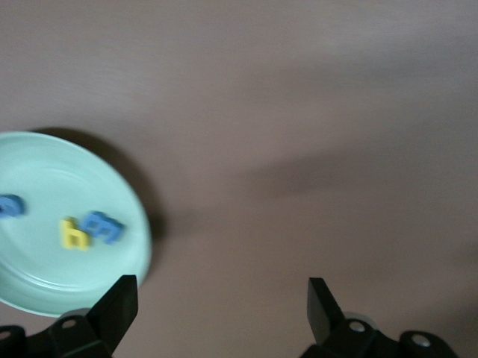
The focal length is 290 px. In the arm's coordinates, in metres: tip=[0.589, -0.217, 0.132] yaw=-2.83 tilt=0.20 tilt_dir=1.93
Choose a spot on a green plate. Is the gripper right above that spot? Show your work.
Green plate: at (60, 179)
Spot straight below the gripper: (229, 203)
Gap right in the picture ≈ -0.165 m
Gap up in the picture ≈ 0.031 m
Picture right, in the arm's axes = (cos(yaw), sin(yaw)) = (cos(-2.83), sin(-2.83)) = (-0.952, -0.307)
Picture up, in the arm's axes = (-sin(yaw), cos(yaw)) = (0.307, -0.952)
Move = gap right · picture right + gap up · picture up = -0.165 · (-0.952, -0.307) + 0.031 · (0.307, -0.952) = (0.167, 0.021) m
Target = tip + move = (0.589, -0.217) + (0.167, 0.021) = (0.756, -0.196) m
Length of the move = √(0.167² + 0.021²) = 0.168 m
Lined up (within 0.02 m)? 0.168 ≥ 0.02, so no
